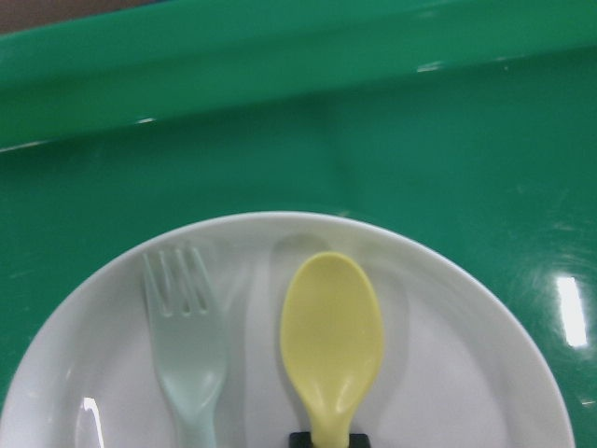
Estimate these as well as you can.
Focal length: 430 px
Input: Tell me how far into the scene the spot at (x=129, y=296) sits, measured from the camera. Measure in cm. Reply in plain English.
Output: The spot at (x=129, y=296) appears at a camera distance of 14.8 cm.
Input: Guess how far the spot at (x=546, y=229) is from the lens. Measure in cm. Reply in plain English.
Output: The range from the camera to the spot at (x=546, y=229) is 15.2 cm.
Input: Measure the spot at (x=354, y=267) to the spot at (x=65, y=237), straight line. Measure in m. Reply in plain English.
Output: A string stretched from the spot at (x=354, y=267) to the spot at (x=65, y=237) would measure 0.104 m.
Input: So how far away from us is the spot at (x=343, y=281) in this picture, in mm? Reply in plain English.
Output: Measured from the camera, the spot at (x=343, y=281) is 147 mm away.
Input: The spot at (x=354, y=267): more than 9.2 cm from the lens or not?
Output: Yes.
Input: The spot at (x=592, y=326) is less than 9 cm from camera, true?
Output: No.
